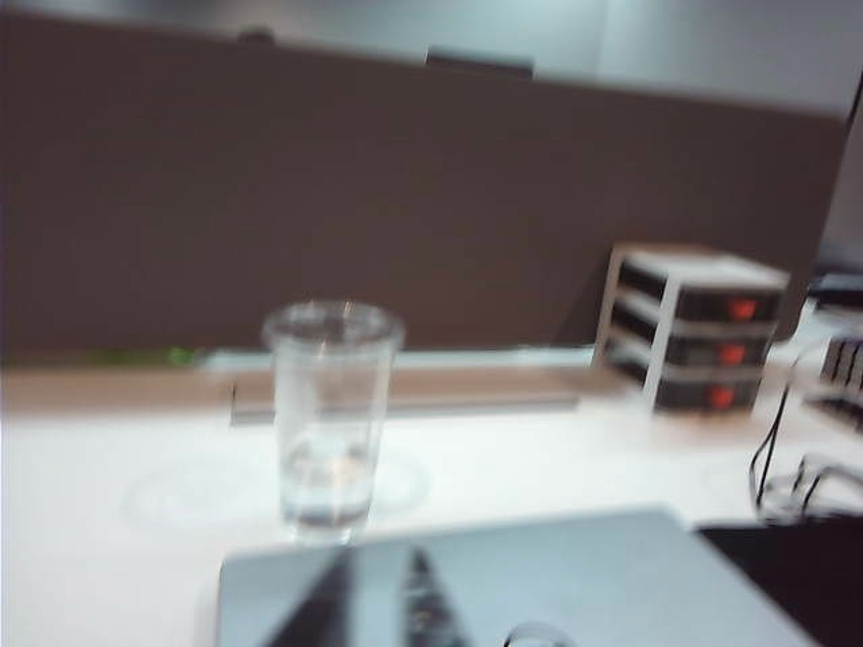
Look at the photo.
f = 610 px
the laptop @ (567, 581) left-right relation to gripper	right
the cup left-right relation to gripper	left
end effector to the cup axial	253 millimetres
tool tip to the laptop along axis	193 millimetres
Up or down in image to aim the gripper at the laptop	down
